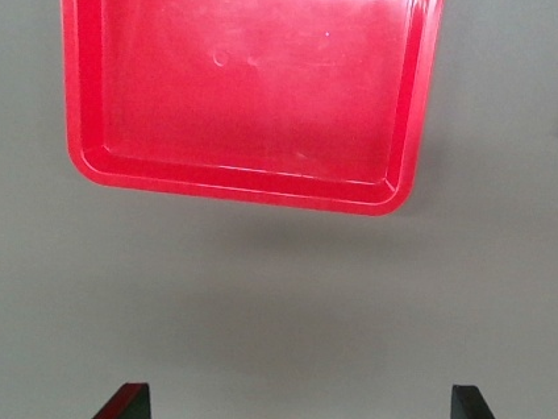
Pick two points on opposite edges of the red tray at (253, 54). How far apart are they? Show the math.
True span ≈ 33.2 cm
Edge pixels: (64, 26), (430, 75)
Span in the image = sqrt((430 - 64)^2 + (75 - 26)^2) = 369 px
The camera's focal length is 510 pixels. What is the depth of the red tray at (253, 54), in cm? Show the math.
Distance from the camera = focal length * true span / span in the image = 510 * 33.2 / 369 = 45.9 cm
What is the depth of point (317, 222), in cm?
53.6
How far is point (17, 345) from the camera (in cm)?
57.9
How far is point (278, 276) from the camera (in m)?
0.554
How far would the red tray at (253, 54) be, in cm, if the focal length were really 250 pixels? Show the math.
Distance from the camera = focal length * true span / span in the image = 250 * 33.2 / 369 = 22.5 cm
